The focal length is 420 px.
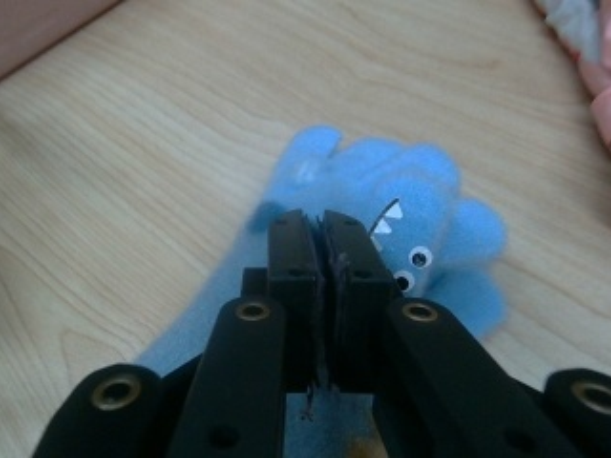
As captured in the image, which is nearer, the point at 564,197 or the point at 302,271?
the point at 302,271

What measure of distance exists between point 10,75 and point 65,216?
12.4 cm

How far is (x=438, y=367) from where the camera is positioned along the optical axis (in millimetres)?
58

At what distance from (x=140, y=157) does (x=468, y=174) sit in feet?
0.49

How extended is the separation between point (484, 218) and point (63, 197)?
17.6 centimetres

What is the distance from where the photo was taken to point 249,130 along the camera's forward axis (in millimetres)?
199

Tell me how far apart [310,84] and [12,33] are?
17.3 cm

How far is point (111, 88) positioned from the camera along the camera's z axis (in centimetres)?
22.1

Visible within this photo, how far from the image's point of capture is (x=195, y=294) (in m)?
0.16

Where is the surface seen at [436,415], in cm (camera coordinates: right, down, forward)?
(1.6, 2.3, 5.3)

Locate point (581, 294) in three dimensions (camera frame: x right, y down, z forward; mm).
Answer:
(94, 23, 150)

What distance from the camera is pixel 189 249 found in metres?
0.17

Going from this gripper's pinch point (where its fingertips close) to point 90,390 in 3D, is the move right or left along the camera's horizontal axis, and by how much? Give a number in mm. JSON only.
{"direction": "left", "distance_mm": 29}

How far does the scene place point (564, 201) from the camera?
170 millimetres

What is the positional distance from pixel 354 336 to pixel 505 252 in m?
0.11

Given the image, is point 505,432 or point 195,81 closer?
point 505,432

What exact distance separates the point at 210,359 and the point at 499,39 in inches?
9.09

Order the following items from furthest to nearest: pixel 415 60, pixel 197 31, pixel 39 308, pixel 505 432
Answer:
pixel 197 31, pixel 415 60, pixel 39 308, pixel 505 432

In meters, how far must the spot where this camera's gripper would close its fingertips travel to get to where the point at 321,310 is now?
0.03

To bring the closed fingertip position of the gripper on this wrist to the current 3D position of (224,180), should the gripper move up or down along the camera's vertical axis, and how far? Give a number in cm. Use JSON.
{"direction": "up", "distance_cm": 2.8}

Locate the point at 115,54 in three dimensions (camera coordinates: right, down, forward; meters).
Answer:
(-0.113, -0.104, 0.238)

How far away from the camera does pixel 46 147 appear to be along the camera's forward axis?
0.20 m

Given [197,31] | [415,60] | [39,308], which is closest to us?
[39,308]

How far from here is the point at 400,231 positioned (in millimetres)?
110

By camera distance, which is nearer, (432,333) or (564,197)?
(432,333)

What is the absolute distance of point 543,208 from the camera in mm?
168

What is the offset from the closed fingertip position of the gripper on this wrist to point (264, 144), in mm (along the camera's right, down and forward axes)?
(-19, -46, 81)
